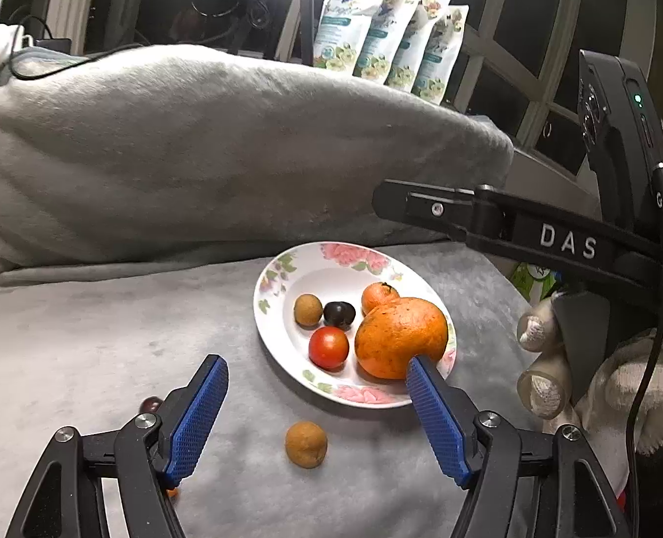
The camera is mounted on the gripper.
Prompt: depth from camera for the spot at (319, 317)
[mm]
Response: around 251 millimetres

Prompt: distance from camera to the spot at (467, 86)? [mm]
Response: around 1162 millimetres

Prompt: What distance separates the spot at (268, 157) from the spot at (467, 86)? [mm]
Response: around 1397 millimetres

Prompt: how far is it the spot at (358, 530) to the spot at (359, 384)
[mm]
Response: around 108 millimetres

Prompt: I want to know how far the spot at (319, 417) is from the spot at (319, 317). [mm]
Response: around 84 millimetres

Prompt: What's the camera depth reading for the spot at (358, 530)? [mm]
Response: around 135 millimetres

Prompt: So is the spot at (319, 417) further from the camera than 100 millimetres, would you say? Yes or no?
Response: yes

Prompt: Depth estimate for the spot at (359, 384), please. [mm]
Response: around 214 millimetres

